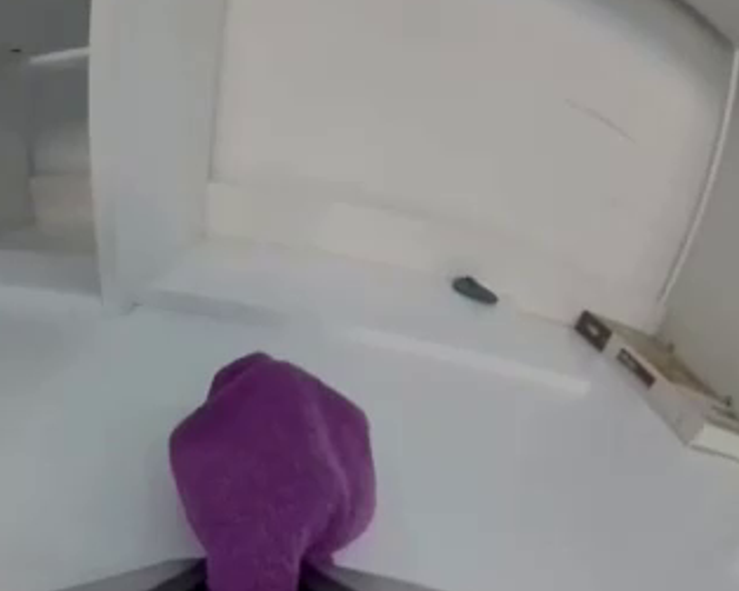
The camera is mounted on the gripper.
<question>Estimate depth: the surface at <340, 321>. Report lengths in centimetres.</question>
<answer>around 27.1 centimetres</answer>
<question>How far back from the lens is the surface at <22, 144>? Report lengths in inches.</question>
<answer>around 12.8 inches</answer>
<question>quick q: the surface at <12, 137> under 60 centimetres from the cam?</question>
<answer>yes</answer>
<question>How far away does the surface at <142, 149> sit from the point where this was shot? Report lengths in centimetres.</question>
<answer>around 22.4 centimetres</answer>
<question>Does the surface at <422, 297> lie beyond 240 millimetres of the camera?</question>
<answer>yes</answer>
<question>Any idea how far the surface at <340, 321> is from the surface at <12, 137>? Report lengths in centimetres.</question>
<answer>around 47.6 centimetres</answer>
